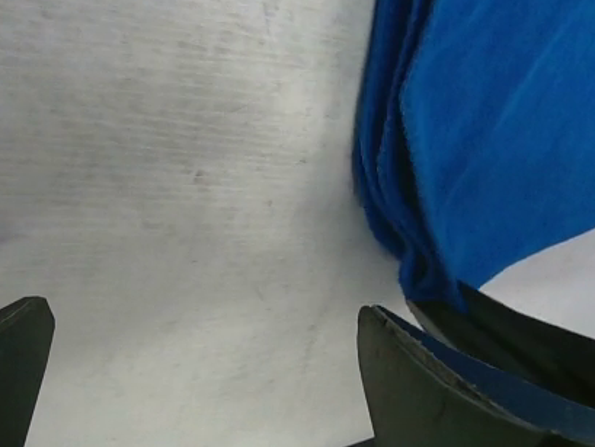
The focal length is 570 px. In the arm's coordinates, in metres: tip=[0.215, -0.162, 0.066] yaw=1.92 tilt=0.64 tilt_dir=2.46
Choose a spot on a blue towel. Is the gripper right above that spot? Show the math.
Blue towel: pixel (522, 111)
Spot straight below the gripper: (120, 225)
Error right in the picture ≈ 0.188 m
Error up in the picture ≈ 0.009 m
Picture right, in the arm's axes = (cos(yaw), sin(yaw)) = (cos(1.92), sin(1.92)) = (-0.342, 0.940)
Picture up, in the arm's axes = (-sin(yaw), cos(yaw)) = (-0.940, -0.342)
Move = error right × picture right + error up × picture up = 0.188 × (-0.342, 0.940) + 0.009 × (-0.940, -0.342) = (-0.073, 0.174) m
New position = tip + move = (0.215, -0.162) + (-0.073, 0.174) = (0.142, 0.012) m
Length of the move = √((-0.073)² + 0.174²) = 0.189 m
Lined up (within 0.02 m)? 0.189 ≥ 0.02, so no
